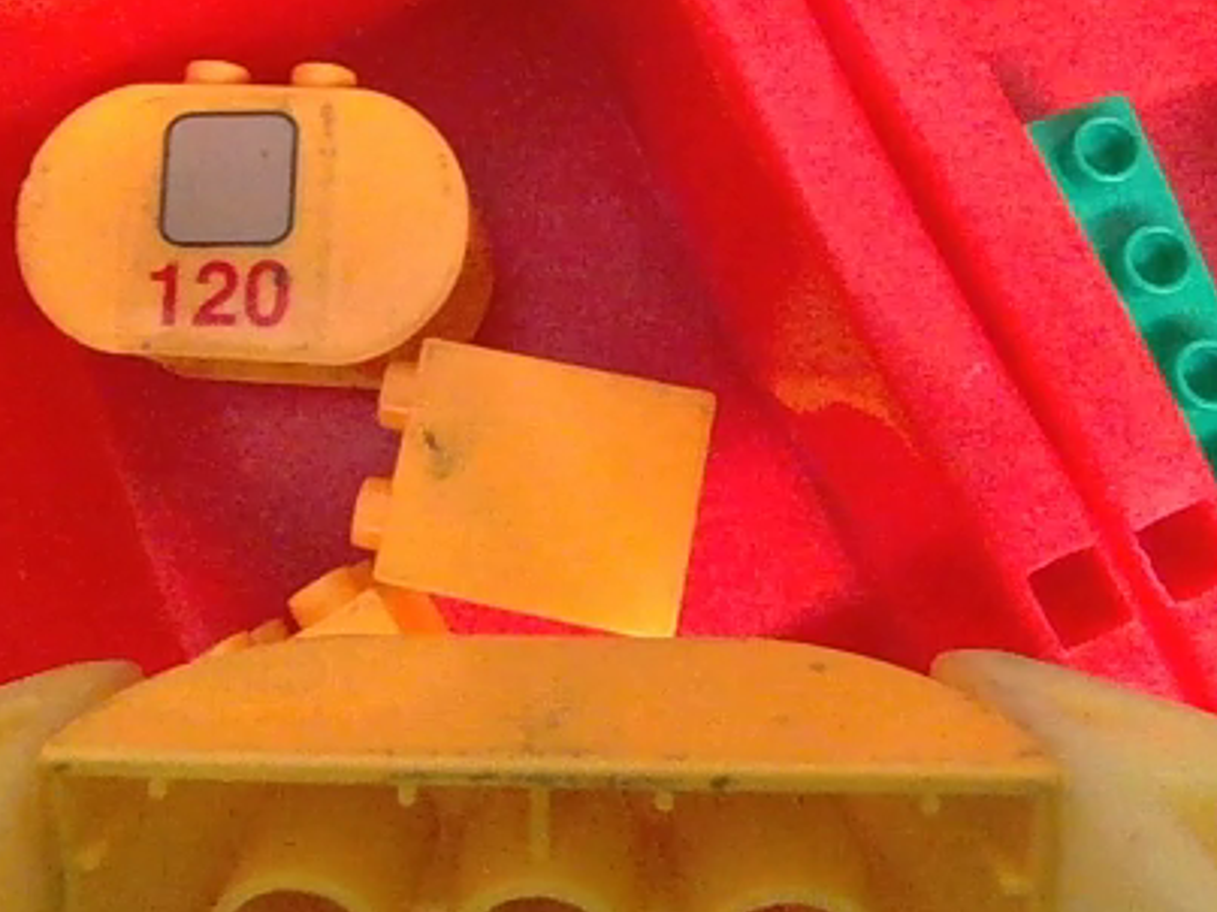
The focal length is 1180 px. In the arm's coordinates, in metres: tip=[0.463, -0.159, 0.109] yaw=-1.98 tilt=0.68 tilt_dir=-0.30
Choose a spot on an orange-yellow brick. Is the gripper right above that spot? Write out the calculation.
Orange-yellow brick: pixel (545, 819)
Spot straight below the gripper: (546, 722)
Offset right in the image ~ 0.002 m
Offset up in the image ~ -0.002 m
Image right, in the arm's axes = (cos(yaw), sin(yaw)) = (cos(-1.98), sin(-1.98)) = (-0.398, -0.917)
Image up, in the arm's axes = (-sin(yaw), cos(yaw)) = (0.917, -0.398)
Move = offset right * image right + offset up * image up = 0.002 * (-0.398, -0.917) + (-0.002) * (0.917, -0.398) = (-0.003, -0.001) m
Target = tip + move = (0.463, -0.159) + (-0.003, -0.001) = (0.460, -0.160) m
Length of the move = sqrt((-0.003)**2 + (-0.001)**2) = 0.003 m
Lined up (within 0.02 m)? 0.003 < 0.02, so yes
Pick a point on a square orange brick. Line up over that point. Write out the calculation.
Square orange brick: pixel (545, 490)
Spot straight below the gripper: (546, 722)
Offset right in the image ~ -0.004 m
Offset up in the image ~ 0.021 m
Image right, in the arm's axes = (cos(yaw), sin(yaw)) = (cos(-1.98), sin(-1.98)) = (-0.398, -0.917)
Image up, in the arm's axes = (-sin(yaw), cos(yaw)) = (0.917, -0.398)
Move = offset right * image right + offset up * image up = -0.004 * (-0.398, -0.917) + 0.021 * (0.917, -0.398) = (0.021, -0.005) m
Target = tip + move = (0.463, -0.159) + (0.021, -0.005) = (0.484, -0.164) m
Length of the move = sqrt(0.021**2 + (-0.005)**2) = 0.022 m
Lined up before moving (within 0.02 m)? 0.022 >= 0.02, so no
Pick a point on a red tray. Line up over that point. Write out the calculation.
Red tray: pixel (816, 107)
Spot straight below the gripper: (546, 722)
Offset right in the image ~ 0.026 m
Offset up in the image ~ 0.054 m
Image right, in the arm's axes = (cos(yaw), sin(yaw)) = (cos(-1.98), sin(-1.98)) = (-0.398, -0.917)
Image up, in the arm's axes = (-sin(yaw), cos(yaw)) = (0.917, -0.398)
Move = offset right * image right + offset up * image up = 0.026 * (-0.398, -0.917) + 0.054 * (0.917, -0.398) = (0.039, -0.045) m
Target = tip + move = (0.463, -0.159) + (0.039, -0.045) = (0.502, -0.204) m
Length of the move = sqrt(0.039**2 + (-0.045)**2) = 0.060 m
Lined up before moving (within 0.02 m)? 0.060 >= 0.02, so no
